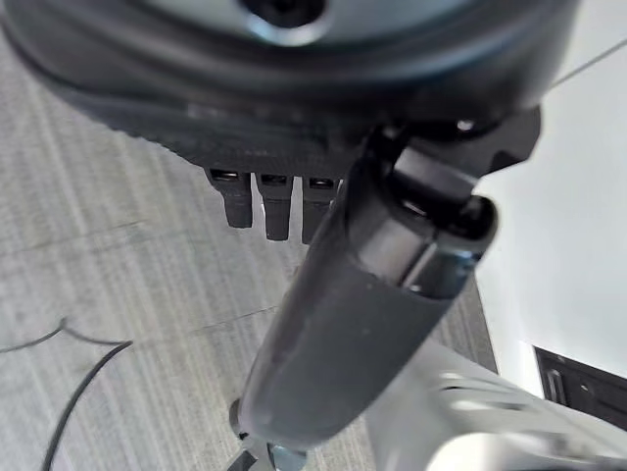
The camera sees pixel [423, 186] at a depth of 5.2 centimetres.
By my estimate, pixel [506, 272] is 54.7 centimetres from the camera.
From where the picture was taken, pixel [126, 164] is about 55.2 centimetres away.
Relative to the camera, pixel [91, 353] sits at a depth of 54.9 centimetres.
The vector from pixel [72, 136] to pixel [168, 411] has a length of 54.5 centimetres.
From the viewpoint of this photo, pixel [168, 411] is 58.8 centimetres away.
The actual distance between pixel [506, 272] and pixel [126, 164] is close to 73.1 centimetres.
